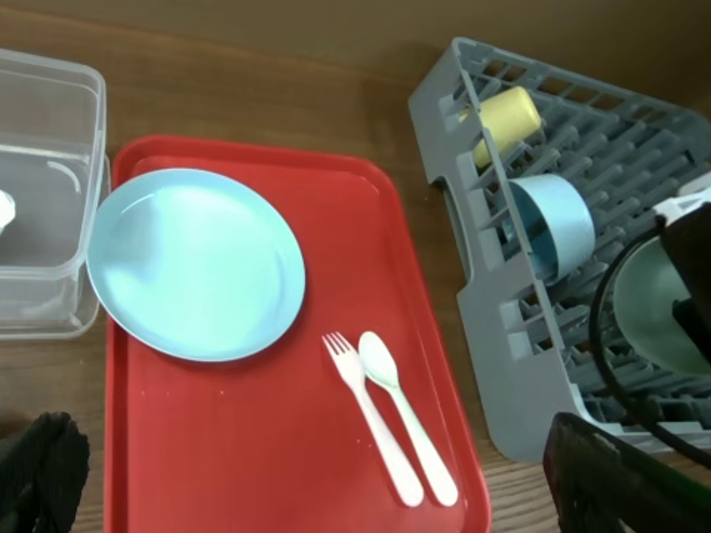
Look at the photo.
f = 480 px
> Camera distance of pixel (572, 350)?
approx. 0.50m
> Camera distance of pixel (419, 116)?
approx. 0.65m
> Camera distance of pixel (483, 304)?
approx. 0.50m
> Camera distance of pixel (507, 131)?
approx. 0.56m
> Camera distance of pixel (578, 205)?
approx. 0.47m
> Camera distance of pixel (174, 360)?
approx. 0.37m
